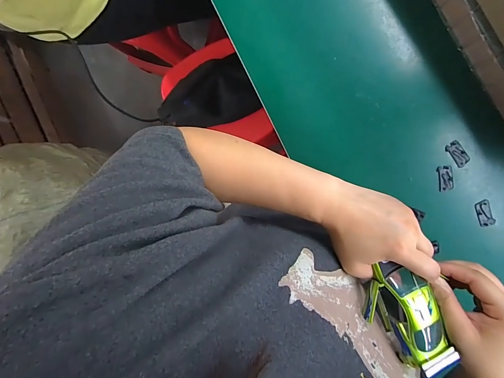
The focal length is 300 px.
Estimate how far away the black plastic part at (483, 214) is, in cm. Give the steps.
Edge pixels: (480, 201), (489, 226)
Actual size ≈ 3.6 cm
Size in the image = √((489 − 480)² + (226 − 201)²) = 27 px
Distance from the camera = focal length × actual size / size in the image = 300 × 3.6 / 27 = 40.0 cm
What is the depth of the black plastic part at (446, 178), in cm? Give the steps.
Edge pixels: (443, 165), (447, 190)
Actual size ≈ 3.5 cm
Size in the image = √((447 − 443)² + (190 − 165)²) = 25 px
Distance from the camera = focal length × actual size / size in the image = 300 × 3.5 / 25 = 42.0 cm
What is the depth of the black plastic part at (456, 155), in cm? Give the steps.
Edge pixels: (449, 143), (466, 164)
Actual size ≈ 3.6 cm
Size in the image = √((466 − 449)² + (164 − 143)²) = 27 px
Distance from the camera = focal length × actual size / size in the image = 300 × 3.6 / 27 = 40.0 cm
